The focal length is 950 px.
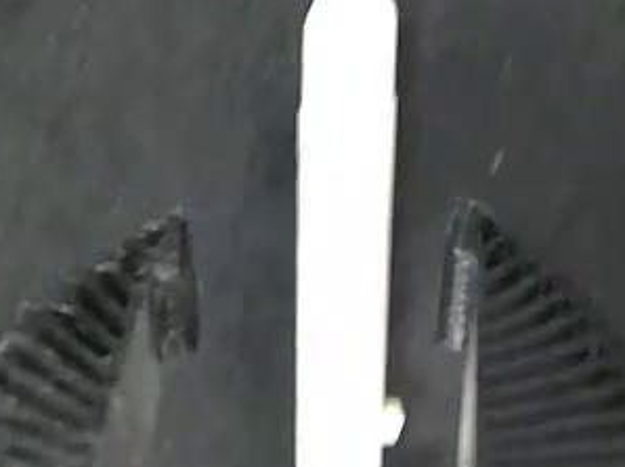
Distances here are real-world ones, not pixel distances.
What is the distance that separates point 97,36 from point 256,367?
5.7cm

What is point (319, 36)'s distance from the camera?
12.7 centimetres

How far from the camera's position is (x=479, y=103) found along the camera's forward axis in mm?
136

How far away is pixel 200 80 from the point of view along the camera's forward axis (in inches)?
5.17

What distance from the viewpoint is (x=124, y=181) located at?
137mm

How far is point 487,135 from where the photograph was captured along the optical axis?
5.44 inches

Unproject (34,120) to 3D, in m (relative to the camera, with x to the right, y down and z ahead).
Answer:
(-0.039, -0.016, 0.132)

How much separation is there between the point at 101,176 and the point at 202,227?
0.67 inches

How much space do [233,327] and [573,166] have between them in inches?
2.21

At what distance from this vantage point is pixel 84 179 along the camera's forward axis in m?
0.136

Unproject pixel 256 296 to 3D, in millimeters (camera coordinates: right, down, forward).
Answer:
(-8, 9, 146)

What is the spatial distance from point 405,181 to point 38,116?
5.4cm

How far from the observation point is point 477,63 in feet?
0.439

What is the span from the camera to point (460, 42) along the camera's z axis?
13.2cm

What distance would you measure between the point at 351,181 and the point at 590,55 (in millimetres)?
38

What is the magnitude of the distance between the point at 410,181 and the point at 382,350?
0.083 feet

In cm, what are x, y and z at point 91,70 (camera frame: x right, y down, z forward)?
(-3.1, -2.3, 12.9)

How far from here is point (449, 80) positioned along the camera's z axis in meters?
0.134
